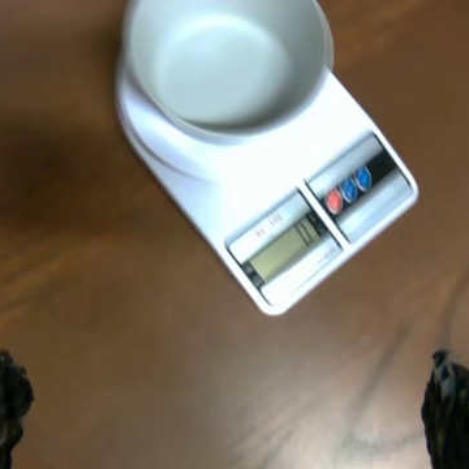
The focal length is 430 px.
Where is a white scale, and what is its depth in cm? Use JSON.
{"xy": [288, 194], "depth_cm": 29.9}
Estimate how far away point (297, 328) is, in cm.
30.5
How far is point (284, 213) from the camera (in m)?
0.297
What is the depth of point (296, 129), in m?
0.303
